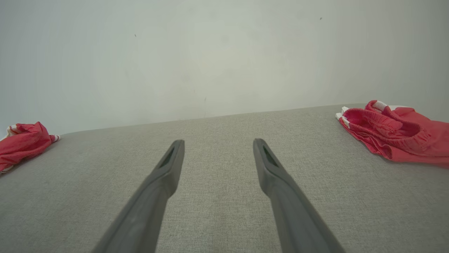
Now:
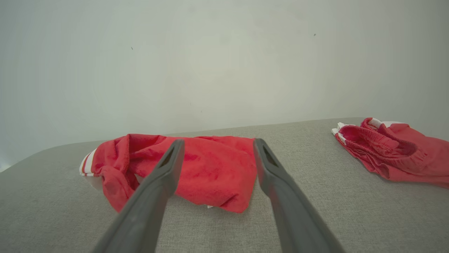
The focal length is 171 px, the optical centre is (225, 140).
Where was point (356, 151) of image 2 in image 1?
[359, 134]
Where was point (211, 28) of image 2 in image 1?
[215, 13]
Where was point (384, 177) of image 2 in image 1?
[387, 158]
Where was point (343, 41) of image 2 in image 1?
[350, 26]
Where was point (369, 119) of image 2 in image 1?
[374, 102]
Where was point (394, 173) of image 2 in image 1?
[397, 153]
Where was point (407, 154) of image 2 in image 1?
[410, 135]
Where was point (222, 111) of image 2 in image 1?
[226, 99]
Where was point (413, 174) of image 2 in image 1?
[416, 154]
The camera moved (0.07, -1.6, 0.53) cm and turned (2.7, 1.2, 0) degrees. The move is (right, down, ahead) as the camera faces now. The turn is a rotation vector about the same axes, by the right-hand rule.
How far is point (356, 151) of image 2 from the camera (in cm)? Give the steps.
Same point in image 1: (359, 134)
Lens distortion: small
Without the rotation = (359, 134) rotated by (-2.7, -1.2, 0) degrees = (353, 142)
Disparity in y = 142 − 151 = -9 px, too small to triangulate
Depth ≈ 28.7 cm
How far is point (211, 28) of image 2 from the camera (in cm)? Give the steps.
Same point in image 1: (215, 13)
Lens distortion: small
Without the rotation = (215, 13) rotated by (-2.7, -1.2, 0) degrees = (212, 25)
Disparity in y = 25 − 28 = -3 px, too small to triangulate
Depth ≈ 50.7 cm
